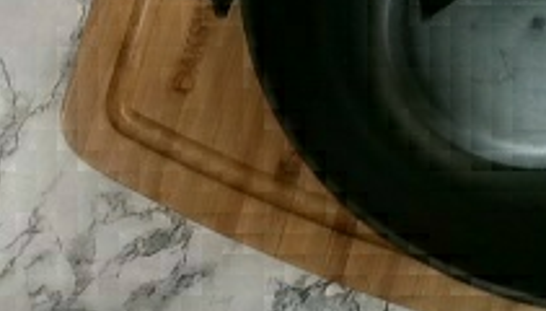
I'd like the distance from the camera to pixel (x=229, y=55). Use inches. It's about 10.6 inches away.
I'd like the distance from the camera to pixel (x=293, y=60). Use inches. It's about 8.8 inches away.
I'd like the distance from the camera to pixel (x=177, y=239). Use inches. It's about 11.1 inches away.
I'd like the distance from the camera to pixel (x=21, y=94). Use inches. It's about 11.6 inches away.
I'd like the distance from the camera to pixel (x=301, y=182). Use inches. It's about 10.4 inches away.
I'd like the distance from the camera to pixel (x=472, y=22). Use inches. It's about 10.3 inches away.
